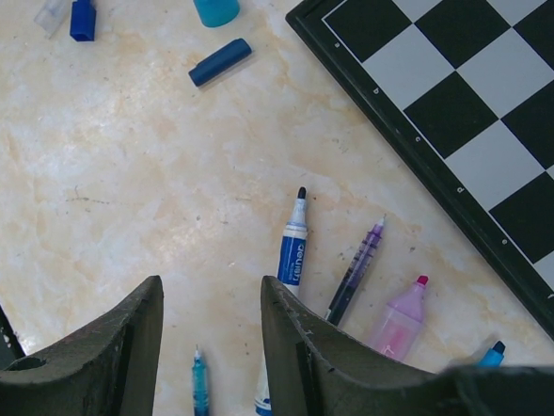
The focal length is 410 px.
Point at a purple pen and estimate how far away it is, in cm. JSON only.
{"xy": [354, 275], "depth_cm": 24.0}
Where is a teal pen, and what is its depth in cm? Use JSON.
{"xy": [198, 366], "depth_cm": 25.6}
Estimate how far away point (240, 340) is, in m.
0.258
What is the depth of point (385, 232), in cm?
24.5
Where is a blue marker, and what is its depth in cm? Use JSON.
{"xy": [493, 355], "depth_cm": 22.2}
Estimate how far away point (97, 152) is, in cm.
28.1
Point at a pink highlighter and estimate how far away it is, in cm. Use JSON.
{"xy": [396, 329], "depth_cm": 22.9}
